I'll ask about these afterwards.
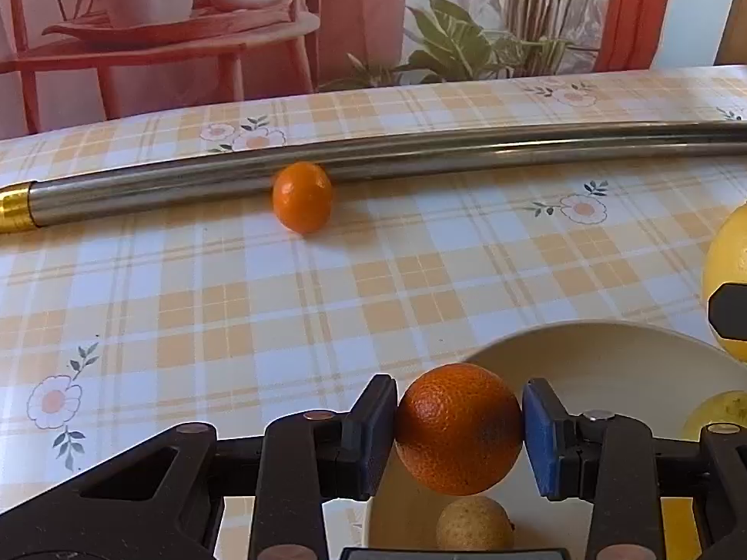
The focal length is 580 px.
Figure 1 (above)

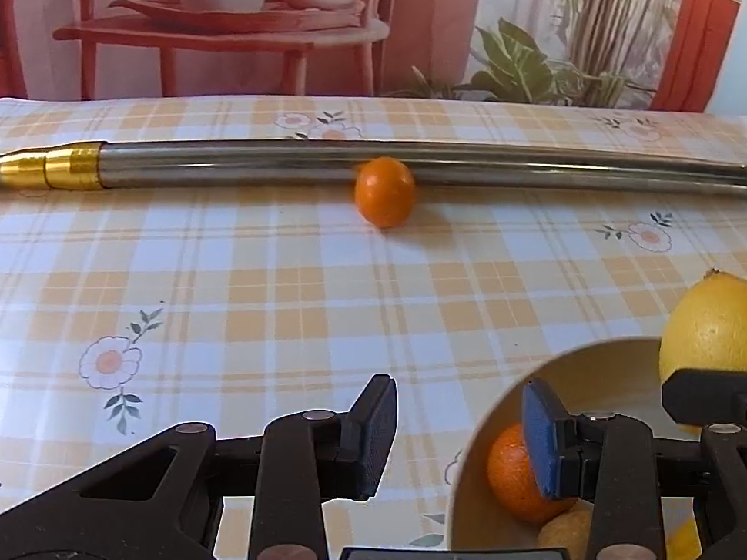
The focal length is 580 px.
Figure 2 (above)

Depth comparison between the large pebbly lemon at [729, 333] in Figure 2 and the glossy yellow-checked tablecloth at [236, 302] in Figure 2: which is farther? Between the large pebbly lemon at [729, 333] in Figure 2 and the glossy yellow-checked tablecloth at [236, 302] in Figure 2, the more distant from the lens is the glossy yellow-checked tablecloth.
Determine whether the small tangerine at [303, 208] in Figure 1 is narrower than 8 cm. Yes.
